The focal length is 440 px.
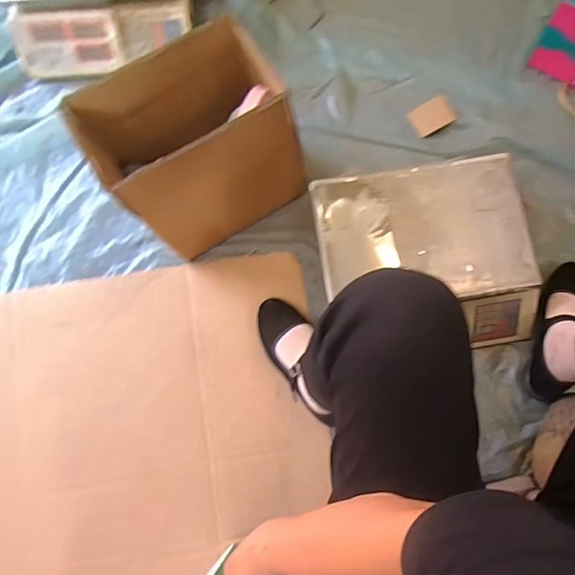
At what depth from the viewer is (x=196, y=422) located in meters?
0.754

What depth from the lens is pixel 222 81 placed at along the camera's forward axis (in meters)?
0.744

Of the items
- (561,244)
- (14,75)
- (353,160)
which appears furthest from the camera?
(14,75)

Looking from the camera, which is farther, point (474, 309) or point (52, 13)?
point (52, 13)

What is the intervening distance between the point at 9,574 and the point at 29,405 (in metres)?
0.267

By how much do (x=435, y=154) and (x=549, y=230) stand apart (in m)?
0.254

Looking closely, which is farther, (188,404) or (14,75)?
(14,75)

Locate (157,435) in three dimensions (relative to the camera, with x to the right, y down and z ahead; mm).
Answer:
(-214, 257, 765)

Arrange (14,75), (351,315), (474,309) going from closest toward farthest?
(351,315) → (474,309) → (14,75)

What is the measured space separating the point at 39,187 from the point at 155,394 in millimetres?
456

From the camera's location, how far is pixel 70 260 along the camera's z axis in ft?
2.862

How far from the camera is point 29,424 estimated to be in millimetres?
788

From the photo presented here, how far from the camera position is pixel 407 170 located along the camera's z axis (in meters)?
0.725

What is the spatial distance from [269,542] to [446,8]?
1029 millimetres

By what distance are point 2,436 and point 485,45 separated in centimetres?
114.8

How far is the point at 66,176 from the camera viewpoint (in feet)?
3.058

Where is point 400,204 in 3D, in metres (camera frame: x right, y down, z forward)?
(0.187, -0.128, 0.708)

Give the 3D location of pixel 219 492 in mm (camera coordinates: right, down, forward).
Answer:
(-107, 339, 712)

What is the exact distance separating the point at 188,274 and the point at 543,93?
0.756 meters

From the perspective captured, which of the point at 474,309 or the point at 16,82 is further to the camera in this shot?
the point at 16,82

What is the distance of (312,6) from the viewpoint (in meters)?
0.978

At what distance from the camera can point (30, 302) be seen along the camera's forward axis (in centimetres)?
86.3

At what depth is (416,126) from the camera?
0.860 metres
